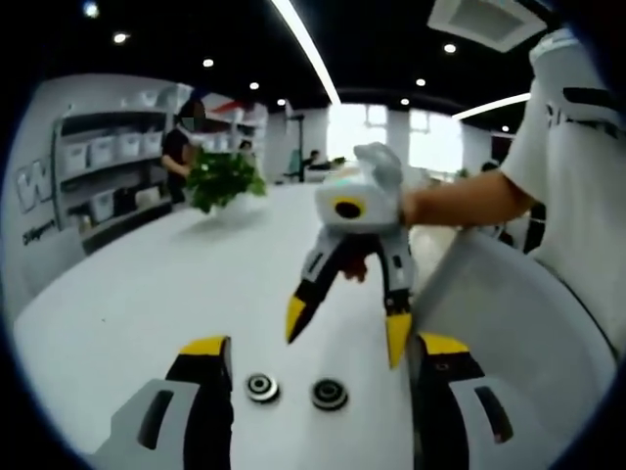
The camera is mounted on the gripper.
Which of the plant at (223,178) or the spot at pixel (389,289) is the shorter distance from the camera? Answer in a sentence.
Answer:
The plant at (223,178) and the spot at pixel (389,289) differ in depth, and the closer of them is the spot at pixel (389,289).
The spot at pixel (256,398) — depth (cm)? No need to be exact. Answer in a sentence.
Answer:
The spot at pixel (256,398) lies at roughly 18 cm from the camera.
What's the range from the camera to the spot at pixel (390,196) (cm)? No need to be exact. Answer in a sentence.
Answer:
The spot at pixel (390,196) appears at a camera distance of 18 cm.
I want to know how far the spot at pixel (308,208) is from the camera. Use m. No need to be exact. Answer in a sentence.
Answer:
The z-distance from the camera to the spot at pixel (308,208) is 1.03 m.
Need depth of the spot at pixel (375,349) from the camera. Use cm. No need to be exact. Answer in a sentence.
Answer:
The depth of the spot at pixel (375,349) is 27 cm.
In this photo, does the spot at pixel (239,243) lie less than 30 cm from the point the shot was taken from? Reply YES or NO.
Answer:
NO
